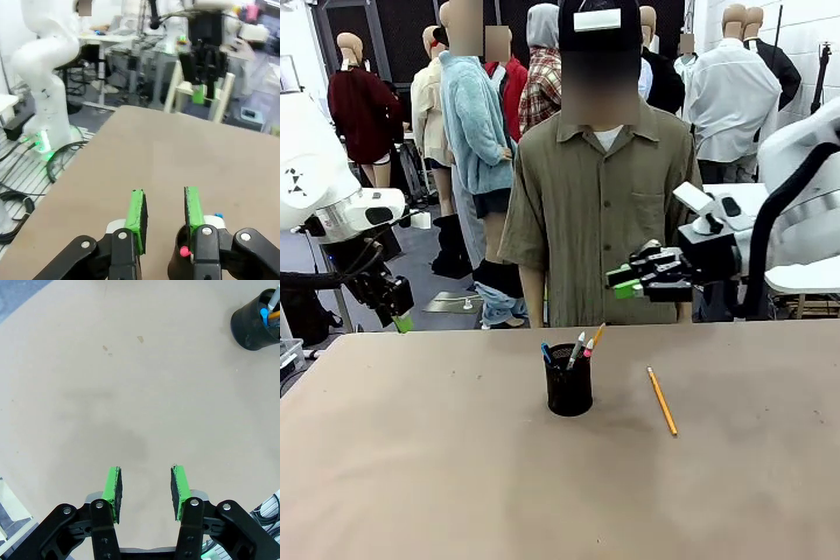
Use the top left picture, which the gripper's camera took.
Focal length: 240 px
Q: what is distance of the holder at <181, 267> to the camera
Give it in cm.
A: About 29.4 cm.
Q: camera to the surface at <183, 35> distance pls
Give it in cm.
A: I'd estimate 233.4 cm.
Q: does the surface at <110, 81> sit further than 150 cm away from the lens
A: yep
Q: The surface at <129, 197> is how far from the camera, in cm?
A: Estimated at 48.5 cm.
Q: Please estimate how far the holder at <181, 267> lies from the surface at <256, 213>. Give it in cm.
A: Just about 25.3 cm.
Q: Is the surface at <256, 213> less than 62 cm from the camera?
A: yep
